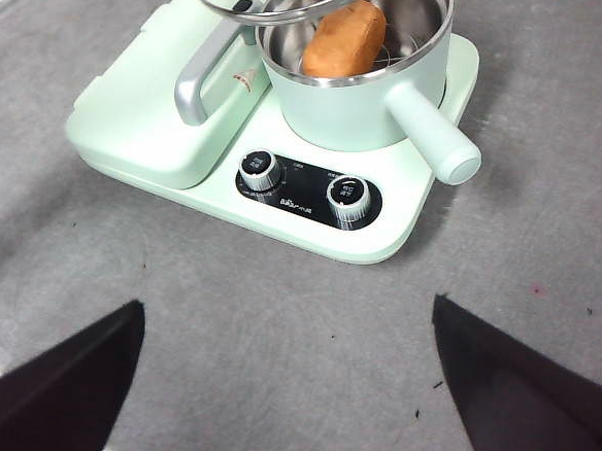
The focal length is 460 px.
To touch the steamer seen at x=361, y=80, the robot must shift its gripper 53 millimeters to the right, 33 millimeters up and 241 millimeters forward.
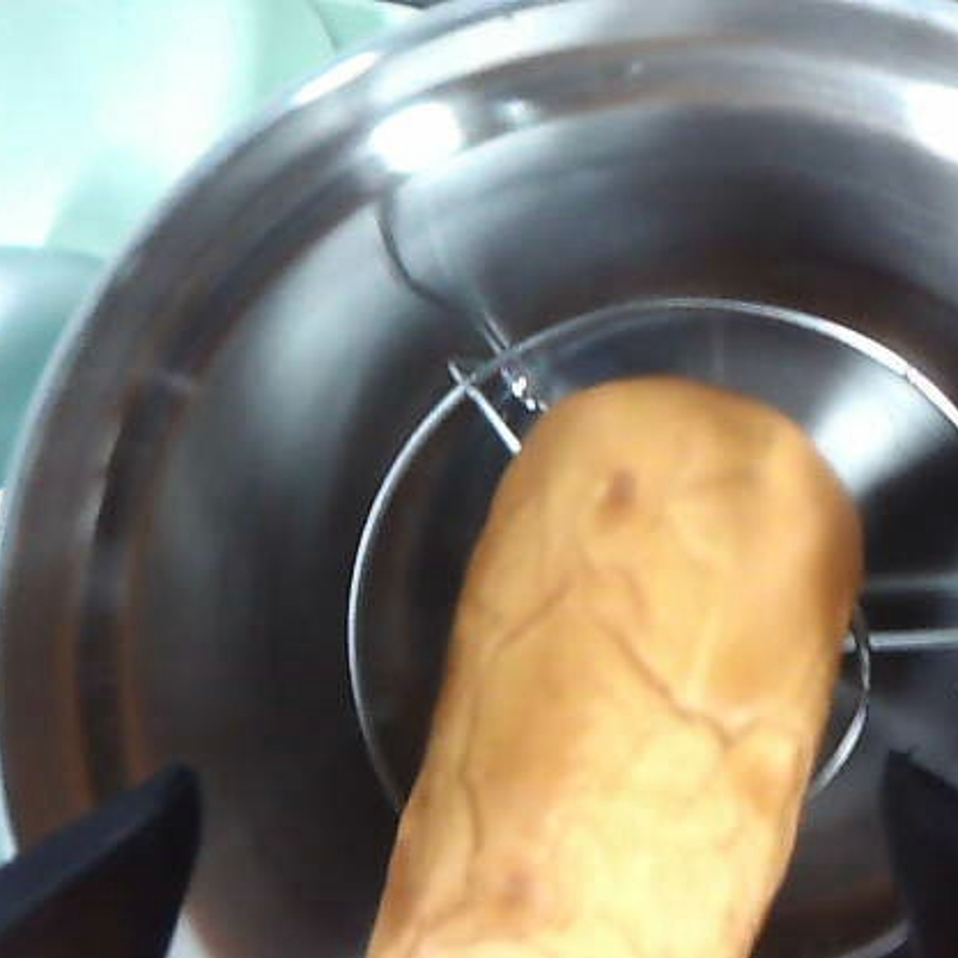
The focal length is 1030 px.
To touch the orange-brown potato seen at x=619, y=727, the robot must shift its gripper 7 millimeters to the right, 15 millimeters up and 9 millimeters back.
